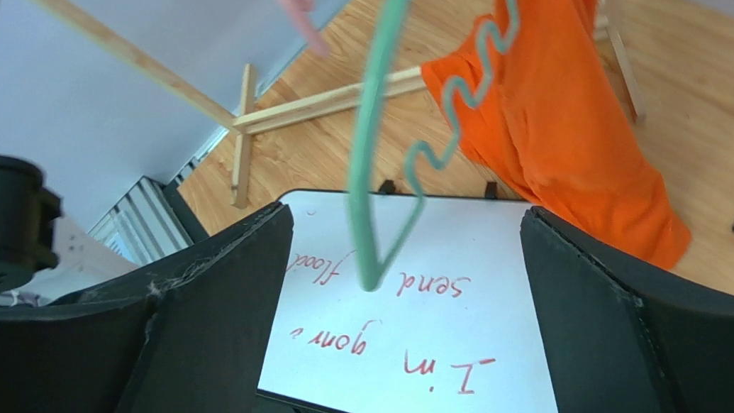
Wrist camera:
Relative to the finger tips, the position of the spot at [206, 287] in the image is lower.
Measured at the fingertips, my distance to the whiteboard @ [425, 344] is 11.6 inches.
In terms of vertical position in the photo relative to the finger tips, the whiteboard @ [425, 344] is further down.
